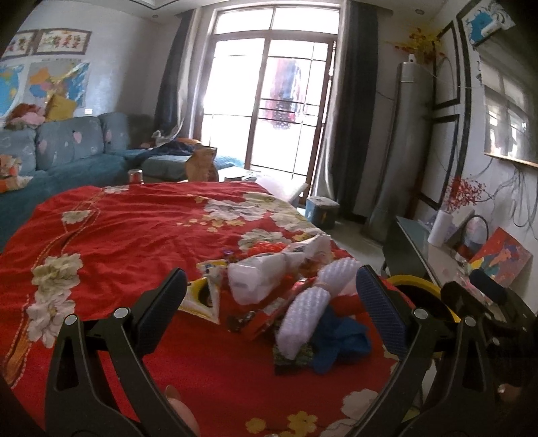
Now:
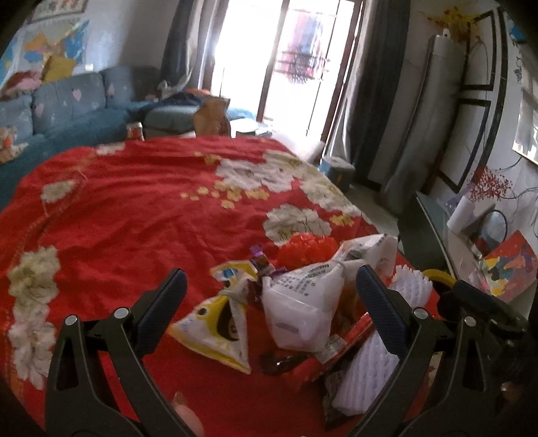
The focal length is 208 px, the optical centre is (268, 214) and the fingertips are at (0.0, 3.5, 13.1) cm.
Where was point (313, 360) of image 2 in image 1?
[262, 313]
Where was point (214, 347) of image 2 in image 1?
[195, 307]
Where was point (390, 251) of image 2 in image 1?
[326, 246]
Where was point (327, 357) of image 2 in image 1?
[271, 310]
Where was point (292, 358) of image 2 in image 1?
[249, 316]
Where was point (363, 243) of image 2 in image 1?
[304, 242]
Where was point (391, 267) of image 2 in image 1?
[328, 257]
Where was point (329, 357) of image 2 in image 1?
[272, 310]
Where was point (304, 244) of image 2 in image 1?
[262, 246]
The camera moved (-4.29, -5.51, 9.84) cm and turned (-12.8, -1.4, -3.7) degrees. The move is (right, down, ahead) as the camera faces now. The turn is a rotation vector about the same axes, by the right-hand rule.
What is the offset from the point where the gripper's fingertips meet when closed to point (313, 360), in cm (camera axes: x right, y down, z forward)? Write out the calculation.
Match in image 1: (262, 313)
Lens distortion: too large to triangulate
Depth ≈ 13.3 cm
Right of the camera ≈ 3.6 cm
Down from the camera ≈ 11.7 cm
Offset = (right, down, depth) - fingertips = (3.6, 11.7, 13.3) - (0.0, 3.5, 13.1) = (3.6, 8.2, 0.2) cm
Between the fingers? no
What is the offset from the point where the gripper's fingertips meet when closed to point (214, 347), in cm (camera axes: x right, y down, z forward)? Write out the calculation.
Match in image 1: (195, 307)
Lens distortion: too large to triangulate
Depth ≈ 13.9 cm
Right of the camera ≈ -4.4 cm
Down from the camera ≈ 10.8 cm
Offset = (right, down, depth) - fingertips = (-4.4, 10.8, 13.9) - (0.0, 3.5, 13.1) = (-4.4, 7.3, 0.8) cm
Between the fingers? no
